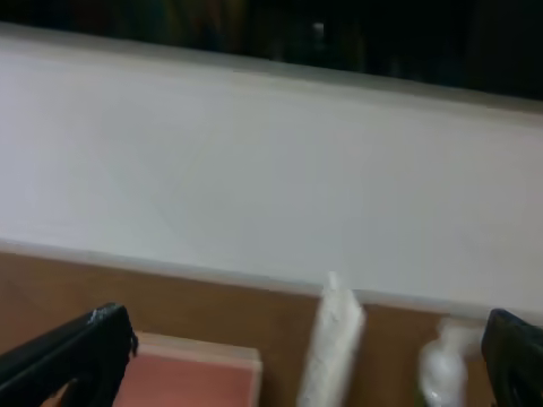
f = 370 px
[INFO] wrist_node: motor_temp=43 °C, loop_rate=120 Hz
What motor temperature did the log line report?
The log line reported a motor temperature of 43 °C.

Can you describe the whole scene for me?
Black gripper fingers reach in from the lower left and lower right corners, over a brown surface. A reddish box-like item with a pale rim, a slim white object and another blurry whitish object sit along the bottom of the view. Behind them is a wide, plain white panel, with a dark, indistinct area above it.

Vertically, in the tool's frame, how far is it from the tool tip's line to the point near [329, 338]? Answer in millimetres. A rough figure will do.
214 mm down

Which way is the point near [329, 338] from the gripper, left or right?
right

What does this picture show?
It shows a blurry close view between two black gripper fingers, with a few white and reddish objects on a brown surface in front of a broad white panel.

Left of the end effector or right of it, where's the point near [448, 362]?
right

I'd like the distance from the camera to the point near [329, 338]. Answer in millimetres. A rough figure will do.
approx. 378 mm

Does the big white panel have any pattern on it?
No, it looks plain and smooth, with no visible pattern.

